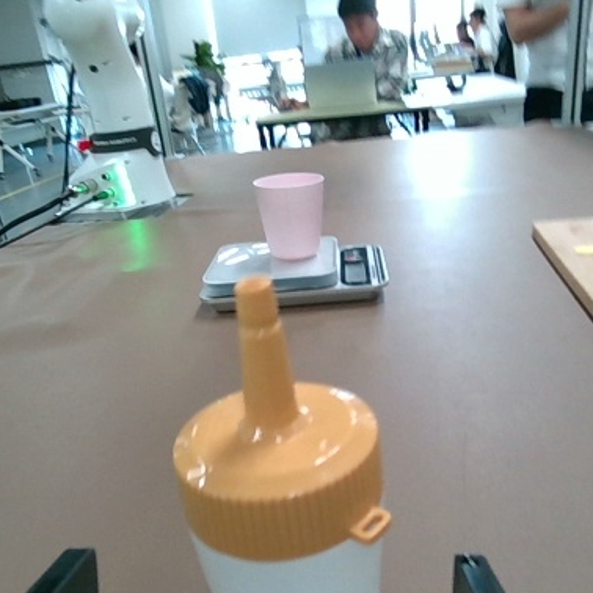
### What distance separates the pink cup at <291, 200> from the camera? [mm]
Roughly 633 mm.

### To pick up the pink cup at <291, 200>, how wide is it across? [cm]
About 6.7 cm across.

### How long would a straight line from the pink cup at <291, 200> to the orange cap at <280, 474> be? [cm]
52.9 cm or so.

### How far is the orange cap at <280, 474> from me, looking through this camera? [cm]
It's about 13.5 cm away.

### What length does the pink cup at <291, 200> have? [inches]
3.9 in end to end.

